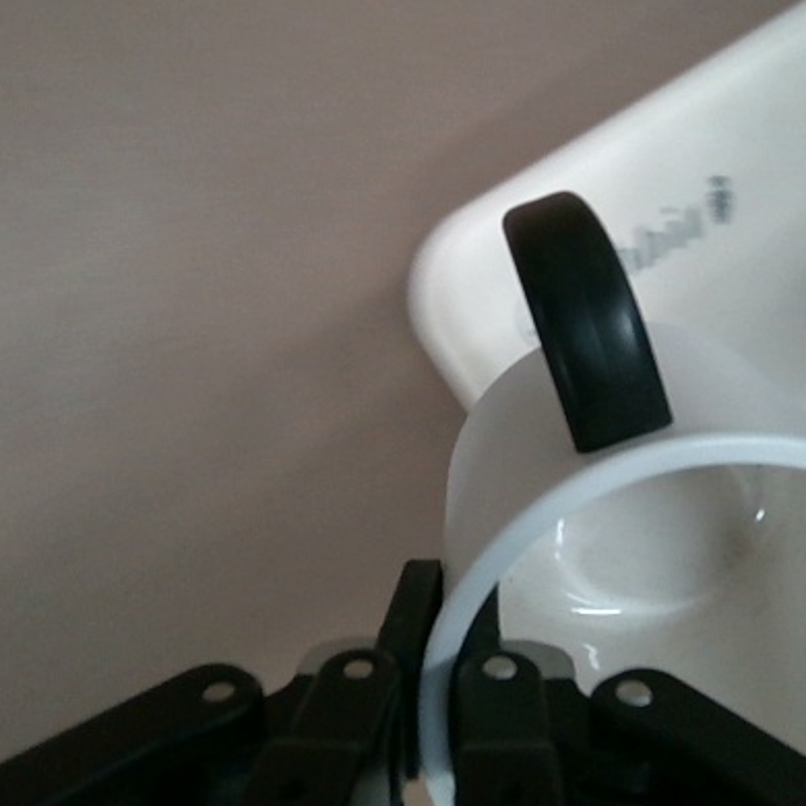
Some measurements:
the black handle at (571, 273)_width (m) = 0.015
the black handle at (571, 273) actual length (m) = 0.038
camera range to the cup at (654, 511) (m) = 0.204
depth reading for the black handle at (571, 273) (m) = 0.115
